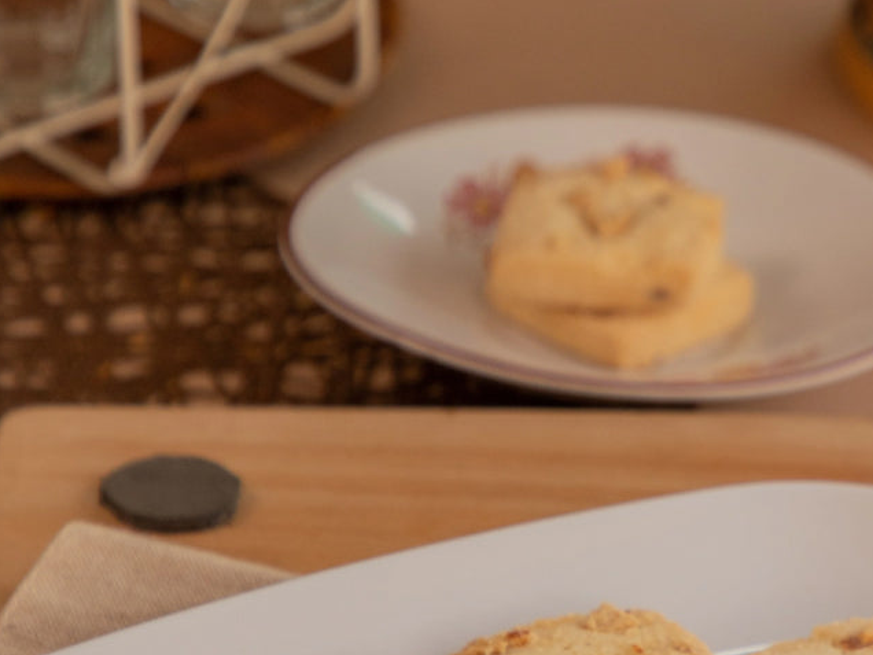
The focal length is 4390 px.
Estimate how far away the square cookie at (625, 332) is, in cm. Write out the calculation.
Edge pixels: (511, 320), (751, 277)
Actual size ≈ 6.3 cm
Size in pixels = √((751 − 511)² + (320 − 277)²) = 244 px
Distance = focal length × actual size ÷ size in pixels = 4390 × 6.3 ÷ 244 = 113.3 cm
